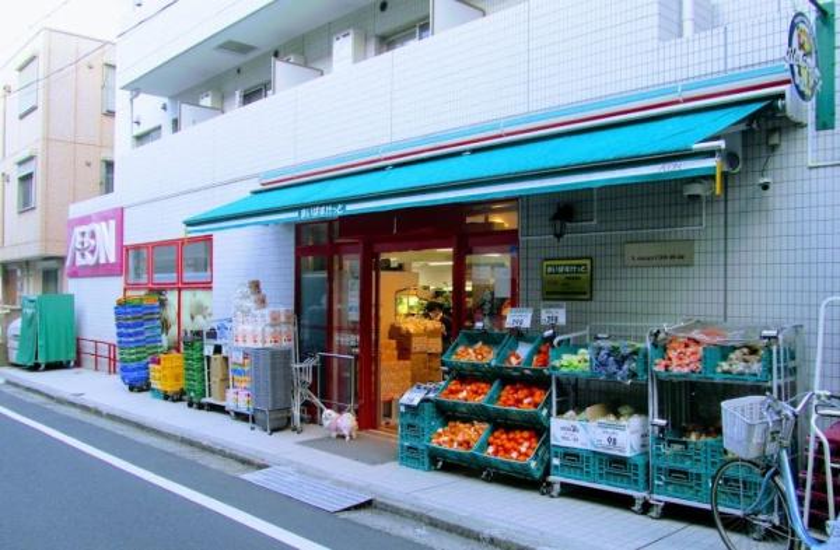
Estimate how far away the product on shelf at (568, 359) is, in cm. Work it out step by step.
Endpoints: (551, 363), (590, 359)
Real size ≈ 36.7 cm
Size in pixels = √((590 − 551)² + (363 − 359)²) = 39 px
Focal length ≈ 730 px
Distance = focal length × real size / size in pixels = 730 × 36.7 / 39 = 686.9 cm
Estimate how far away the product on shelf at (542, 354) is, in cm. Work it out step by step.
Endpoints: (542, 343), (542, 368)
Real size ≈ 24.6 cm
Size in pixels = 368 − 343 = 25 px
Distance = focal length × real size / size in pixels = 730 × 24.6 / 25 = 718.3 cm
